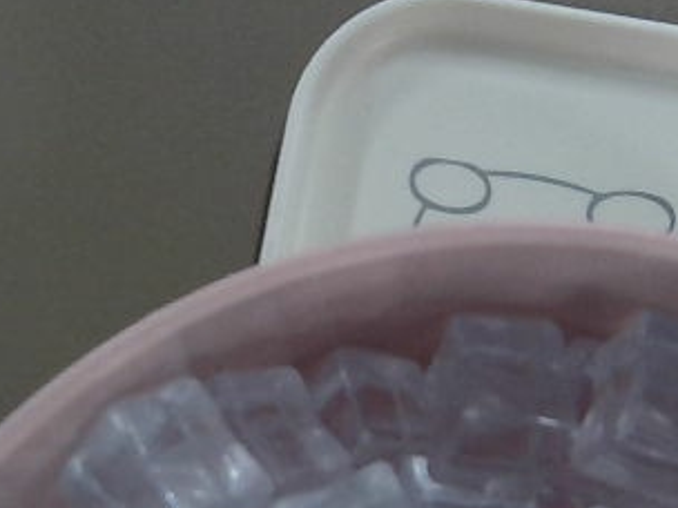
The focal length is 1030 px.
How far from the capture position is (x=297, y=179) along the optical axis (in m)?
0.231

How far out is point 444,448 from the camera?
173 mm

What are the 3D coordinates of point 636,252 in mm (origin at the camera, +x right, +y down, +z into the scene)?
(43, 0, 150)

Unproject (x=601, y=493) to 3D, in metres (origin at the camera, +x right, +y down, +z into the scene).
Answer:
(0.042, 0.039, 0.168)

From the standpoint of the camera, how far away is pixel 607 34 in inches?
9.22

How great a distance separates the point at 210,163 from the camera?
24.1cm

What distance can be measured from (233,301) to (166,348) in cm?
1.2

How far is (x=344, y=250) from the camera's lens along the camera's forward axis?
0.149 m

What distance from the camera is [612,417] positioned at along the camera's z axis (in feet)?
0.550

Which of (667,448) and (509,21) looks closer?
(667,448)

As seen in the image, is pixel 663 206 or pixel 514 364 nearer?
pixel 514 364

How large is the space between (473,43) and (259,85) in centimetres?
5.1

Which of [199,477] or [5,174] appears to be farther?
[5,174]

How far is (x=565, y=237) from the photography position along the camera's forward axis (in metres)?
0.150

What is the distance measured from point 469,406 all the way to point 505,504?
17mm

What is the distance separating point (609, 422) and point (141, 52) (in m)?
0.140

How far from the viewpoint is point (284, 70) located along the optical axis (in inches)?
9.53

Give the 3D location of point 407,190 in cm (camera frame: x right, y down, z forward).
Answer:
(1.6, -1.5, 23.7)

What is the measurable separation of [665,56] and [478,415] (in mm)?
109

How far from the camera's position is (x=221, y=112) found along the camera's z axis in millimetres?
242

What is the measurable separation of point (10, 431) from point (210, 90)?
0.121 meters
